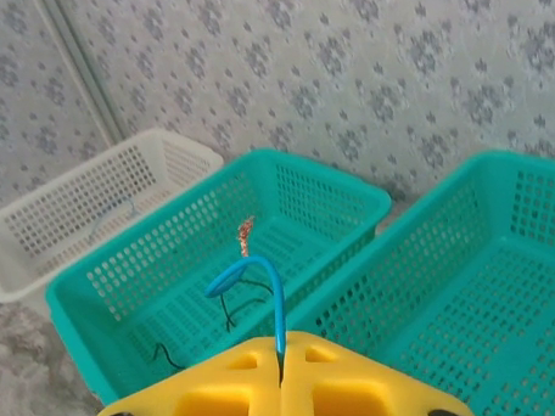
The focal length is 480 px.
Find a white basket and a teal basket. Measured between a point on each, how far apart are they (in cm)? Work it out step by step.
White basket: at (35, 236), depth ≈ 78.6 cm
Teal basket: at (135, 319), depth ≈ 61.4 cm
Offset across the image ≈ 23.3 cm
Depth offset = 78.6 - 61.4 = 17.2 cm
Straight-line distance = √(offset across the image² + depth offset²) = √(23.3² + 17.2²) = 29.0 cm
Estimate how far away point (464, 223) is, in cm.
53.6
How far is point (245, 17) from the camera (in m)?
0.62
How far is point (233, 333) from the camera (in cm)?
42.5
